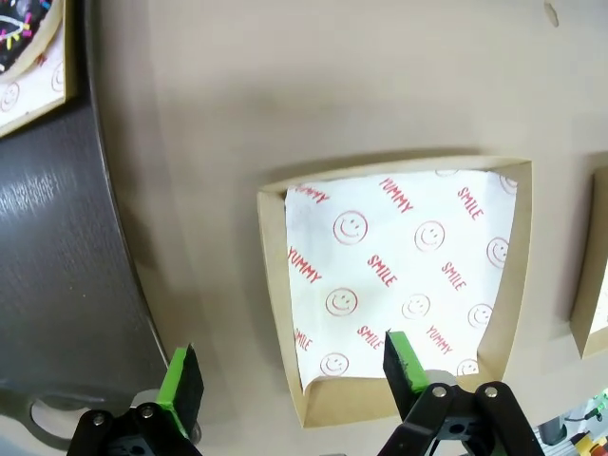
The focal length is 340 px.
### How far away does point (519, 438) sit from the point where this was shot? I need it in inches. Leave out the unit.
2.5

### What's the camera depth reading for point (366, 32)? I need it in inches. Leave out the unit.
5.7

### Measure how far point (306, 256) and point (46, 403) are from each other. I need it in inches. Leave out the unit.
10.6

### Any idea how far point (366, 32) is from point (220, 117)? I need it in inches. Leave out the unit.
3.2

